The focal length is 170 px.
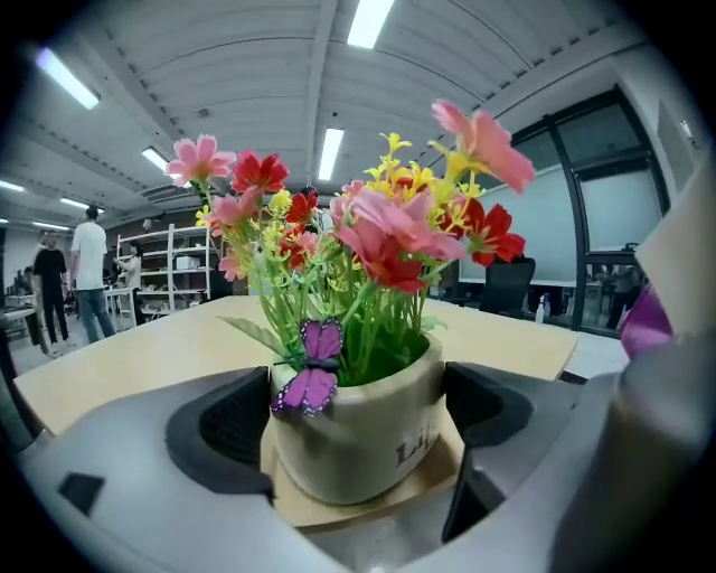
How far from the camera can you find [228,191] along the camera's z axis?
3.079 meters

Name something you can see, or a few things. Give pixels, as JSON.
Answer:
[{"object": "standing person", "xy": [88, 269]}, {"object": "small cream round pot", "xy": [376, 437]}, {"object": "purple butterfly clip", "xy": [310, 368]}, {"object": "tan square mat", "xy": [431, 481]}]
